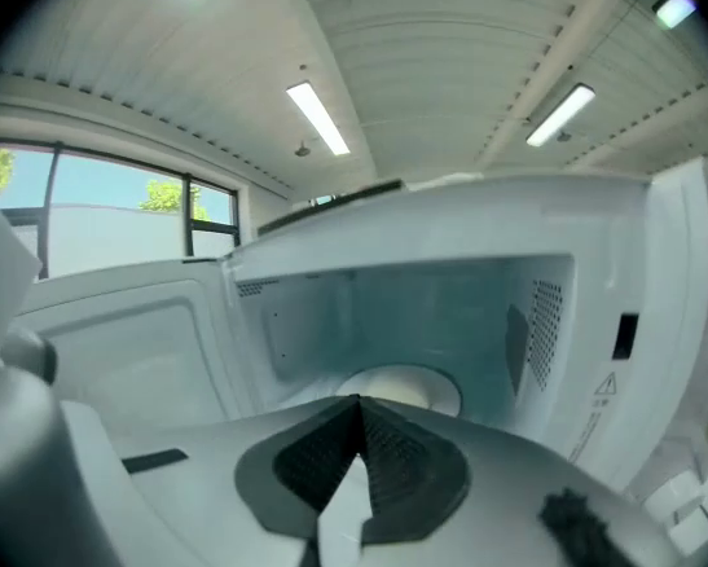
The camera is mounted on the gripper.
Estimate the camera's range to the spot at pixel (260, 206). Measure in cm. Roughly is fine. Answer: 297 centimetres
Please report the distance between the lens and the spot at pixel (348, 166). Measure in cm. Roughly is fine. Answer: 303 centimetres
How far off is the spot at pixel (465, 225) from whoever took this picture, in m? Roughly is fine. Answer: 0.08 metres
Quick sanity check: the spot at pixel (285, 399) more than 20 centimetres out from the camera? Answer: yes
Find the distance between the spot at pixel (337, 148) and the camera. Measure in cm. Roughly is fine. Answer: 204 centimetres
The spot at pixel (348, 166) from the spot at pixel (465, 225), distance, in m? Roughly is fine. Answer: 3.54 metres
